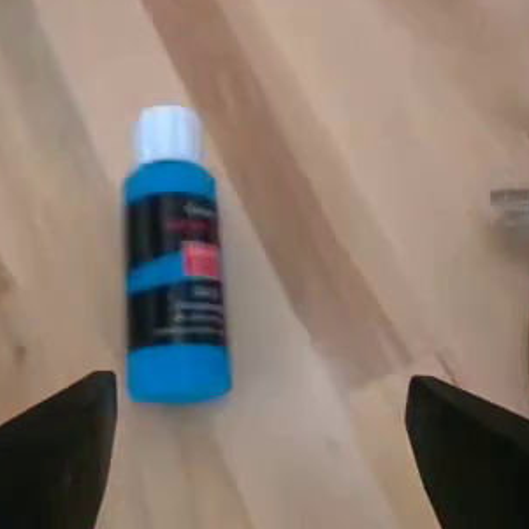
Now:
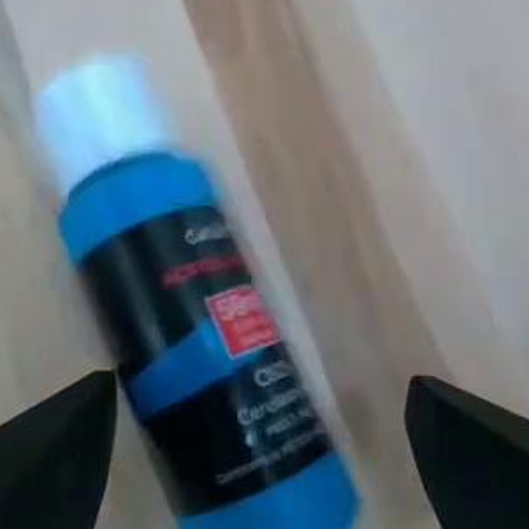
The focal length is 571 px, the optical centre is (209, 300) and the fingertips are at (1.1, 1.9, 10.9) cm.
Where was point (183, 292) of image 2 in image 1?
[170, 234]
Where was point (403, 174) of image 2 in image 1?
[330, 170]
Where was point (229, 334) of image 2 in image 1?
[188, 263]
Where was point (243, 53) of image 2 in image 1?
[225, 112]
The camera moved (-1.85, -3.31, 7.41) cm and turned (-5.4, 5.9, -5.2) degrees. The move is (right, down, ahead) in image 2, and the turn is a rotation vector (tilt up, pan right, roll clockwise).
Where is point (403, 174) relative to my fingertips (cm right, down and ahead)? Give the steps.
Match in image 1: (330, 170)
Lens distortion: small
With the camera's turn undone = (330, 170) rotated by (5.4, -5.9, 5.2) degrees = (286, 124)
Parallax in x = 286 − 403 = -117 px
Pixels from centre = 286 − 209 = 77 px
Depth = (focal length × move right − pixels from centre × move ahead) ÷ parallax = (571 × (-1.85) − 77 × 7.41) ÷ (-117) = (-1056.35 − 570.57) ÷ (-117) = -1626.92 ÷ (-117) = 13.9 cm
Right of the camera = (x − centre x) × depth ÷ focal length = (403 − 209) × 13.9 ÷ 571 = 4.7 cm
Down from the camera = (y − centre y) × depth ÷ focal length = (174 − 300) × 13.9 ÷ 571 = -3.1 cm
Offset = (right, down, depth) − fingertips = (4.7, -3.1, 13.9) − (1.1, 1.9, 10.9) = (3.6, -5.0, 3.0) cm
Would the fingertips close on that exact spot? no
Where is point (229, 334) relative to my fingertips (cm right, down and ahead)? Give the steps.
Match in image 1: (188, 263)
Lens distortion: small
With the camera's turn undone = (188, 263) rotated by (5.4, -5.9, 5.2) degrees = (134, 203)
Parallax in y = 203 − 334 = -131 px
Pixels from centre = 203 − 300 = -97 px
Depth = (focal length × move down − pixels from centre × move ahead) ÷ parallax = (571 × (-3.31) − (-97) × 7.41) ÷ (-131) = (-1890.01 − (-718.77)) ÷ (-131) = -1171.24 ÷ (-131) = 8.9 cm
Right of the camera = (x − centre x) × depth ÷ focal length = (229 − 209) × 8.9 ÷ 571 = 0.3 cm
Down from the camera = (y − centre y) × depth ÷ focal length = (334 − 300) × 8.9 ÷ 571 = 0.5 cm
Offset = (right, down, depth) − fingertips = (0.3, 0.5, 8.9) − (1.1, 1.9, 10.9) = (-0.8, -1.4, -2.0) cm
Would the fingertips close on that exact spot? no
